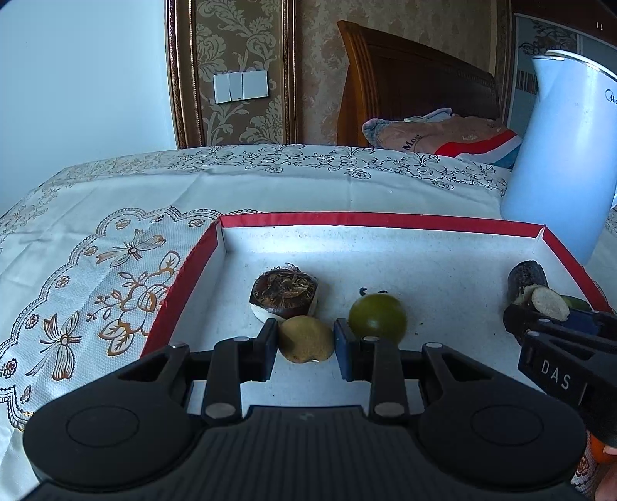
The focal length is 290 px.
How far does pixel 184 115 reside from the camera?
68.2 cm

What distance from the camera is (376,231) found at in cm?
22.5

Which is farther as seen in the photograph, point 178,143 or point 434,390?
point 178,143

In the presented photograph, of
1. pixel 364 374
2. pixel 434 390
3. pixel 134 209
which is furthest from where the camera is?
pixel 134 209

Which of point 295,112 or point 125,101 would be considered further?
point 295,112

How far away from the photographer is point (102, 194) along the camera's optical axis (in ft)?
1.181

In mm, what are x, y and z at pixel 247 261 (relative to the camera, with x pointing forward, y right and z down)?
(228, -47, 4)

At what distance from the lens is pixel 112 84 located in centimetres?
55.6

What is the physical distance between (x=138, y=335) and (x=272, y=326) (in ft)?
0.354

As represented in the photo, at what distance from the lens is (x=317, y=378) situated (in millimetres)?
150

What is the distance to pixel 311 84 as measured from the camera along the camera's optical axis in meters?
0.929

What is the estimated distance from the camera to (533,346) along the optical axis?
0.106 m

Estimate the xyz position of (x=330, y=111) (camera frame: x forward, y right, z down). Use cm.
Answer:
(104.5, 9.8, -57.5)

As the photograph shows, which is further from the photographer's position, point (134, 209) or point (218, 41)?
point (218, 41)

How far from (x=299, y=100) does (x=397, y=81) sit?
0.456m

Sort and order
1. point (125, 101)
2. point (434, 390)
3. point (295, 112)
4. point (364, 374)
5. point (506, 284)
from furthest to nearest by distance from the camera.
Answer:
point (295, 112), point (125, 101), point (506, 284), point (364, 374), point (434, 390)

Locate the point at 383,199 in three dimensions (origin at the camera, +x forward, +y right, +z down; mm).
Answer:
(324, 90, -67)

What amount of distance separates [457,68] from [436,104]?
0.454m

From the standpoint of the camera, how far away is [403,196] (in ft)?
1.085

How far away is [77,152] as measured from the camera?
0.615 metres

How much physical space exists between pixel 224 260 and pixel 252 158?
10.39 inches

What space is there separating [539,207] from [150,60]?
888 mm

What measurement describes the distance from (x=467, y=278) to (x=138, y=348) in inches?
9.80
